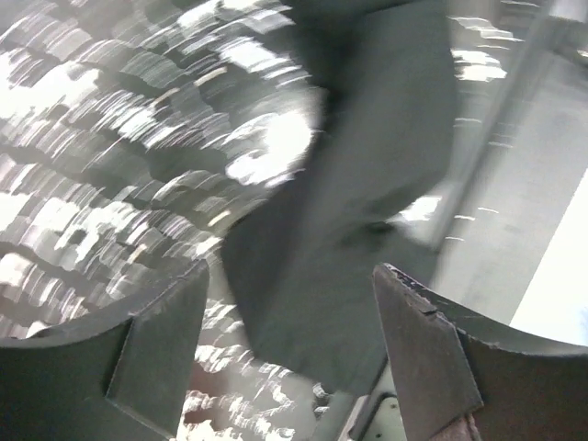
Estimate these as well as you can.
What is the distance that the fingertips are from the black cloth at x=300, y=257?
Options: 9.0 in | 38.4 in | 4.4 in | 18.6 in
9.0 in

